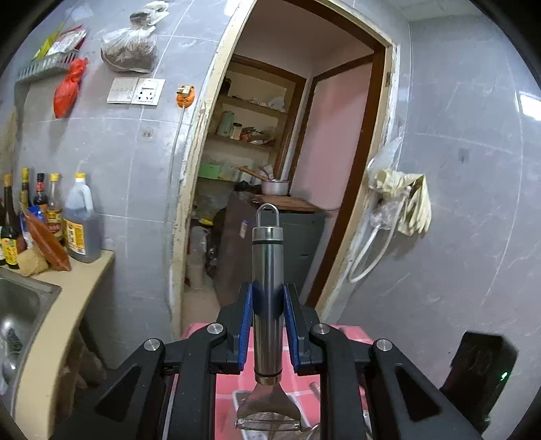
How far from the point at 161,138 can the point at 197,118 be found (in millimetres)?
120

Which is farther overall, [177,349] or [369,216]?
[369,216]

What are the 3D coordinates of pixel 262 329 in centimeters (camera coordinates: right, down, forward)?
(-0.3, 5.4, 11.2)

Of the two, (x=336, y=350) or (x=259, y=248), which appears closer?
(x=336, y=350)

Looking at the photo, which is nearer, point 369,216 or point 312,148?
point 369,216

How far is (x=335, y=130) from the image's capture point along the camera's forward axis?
1.285 metres

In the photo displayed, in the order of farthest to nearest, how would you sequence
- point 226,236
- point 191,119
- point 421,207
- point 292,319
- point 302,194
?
point 302,194 → point 226,236 → point 421,207 → point 191,119 → point 292,319

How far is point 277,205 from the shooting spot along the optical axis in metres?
1.179

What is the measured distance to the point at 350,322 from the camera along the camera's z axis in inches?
38.31

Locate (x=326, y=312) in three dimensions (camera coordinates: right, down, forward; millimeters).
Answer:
(314, 406, 1016)

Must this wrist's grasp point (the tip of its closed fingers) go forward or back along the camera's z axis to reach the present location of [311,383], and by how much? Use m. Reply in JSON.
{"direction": "forward", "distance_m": 0.194}

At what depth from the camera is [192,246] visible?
5.062 feet

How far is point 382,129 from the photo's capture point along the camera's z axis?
72.9 cm

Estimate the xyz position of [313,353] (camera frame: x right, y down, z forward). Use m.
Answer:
(0.018, 0.046, 0.071)

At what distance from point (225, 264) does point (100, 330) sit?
3.238 feet

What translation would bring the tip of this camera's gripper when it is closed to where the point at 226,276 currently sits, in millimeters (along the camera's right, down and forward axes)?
(-286, 247, 1302)

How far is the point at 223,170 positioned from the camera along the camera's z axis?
5.911ft

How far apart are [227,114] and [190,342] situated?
1.964 meters

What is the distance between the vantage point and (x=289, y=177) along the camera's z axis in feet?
6.062

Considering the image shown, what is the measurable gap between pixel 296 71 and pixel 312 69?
0.173 meters

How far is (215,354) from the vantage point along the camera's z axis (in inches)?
2.74

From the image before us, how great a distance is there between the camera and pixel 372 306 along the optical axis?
85.9 centimetres

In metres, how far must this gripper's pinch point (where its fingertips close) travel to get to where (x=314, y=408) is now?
0.325

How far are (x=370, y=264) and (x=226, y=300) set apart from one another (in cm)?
101.0

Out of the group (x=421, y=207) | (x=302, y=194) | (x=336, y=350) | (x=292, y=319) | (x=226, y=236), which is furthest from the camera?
(x=302, y=194)

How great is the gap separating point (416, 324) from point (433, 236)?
0.353 metres

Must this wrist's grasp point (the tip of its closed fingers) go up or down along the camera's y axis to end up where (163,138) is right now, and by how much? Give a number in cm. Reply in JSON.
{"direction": "up", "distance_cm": 31.0}
